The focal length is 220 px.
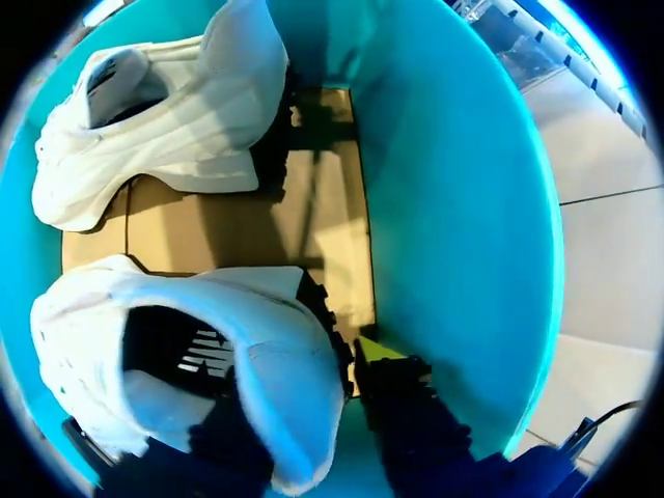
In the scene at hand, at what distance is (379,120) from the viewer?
126 millimetres

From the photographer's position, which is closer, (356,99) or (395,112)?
(395,112)

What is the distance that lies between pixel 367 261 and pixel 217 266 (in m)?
0.113

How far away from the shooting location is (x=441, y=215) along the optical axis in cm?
8.3

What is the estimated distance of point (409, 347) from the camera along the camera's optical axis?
115 mm

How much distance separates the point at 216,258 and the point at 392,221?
125mm

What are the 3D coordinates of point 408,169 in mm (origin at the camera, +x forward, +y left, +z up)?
(104, -41, 44)

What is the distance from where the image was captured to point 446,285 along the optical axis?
83 millimetres

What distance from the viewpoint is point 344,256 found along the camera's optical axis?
16.3 centimetres

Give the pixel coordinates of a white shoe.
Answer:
(260, 363)

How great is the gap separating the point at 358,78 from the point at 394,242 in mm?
146

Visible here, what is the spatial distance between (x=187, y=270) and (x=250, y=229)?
0.197 feet

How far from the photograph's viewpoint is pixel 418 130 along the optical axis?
88 mm

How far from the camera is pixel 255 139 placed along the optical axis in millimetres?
107

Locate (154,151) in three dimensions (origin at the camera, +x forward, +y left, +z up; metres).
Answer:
(0.075, 0.089, 0.052)

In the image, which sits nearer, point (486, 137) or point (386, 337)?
point (486, 137)

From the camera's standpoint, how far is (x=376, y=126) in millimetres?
132

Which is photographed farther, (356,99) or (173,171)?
(356,99)
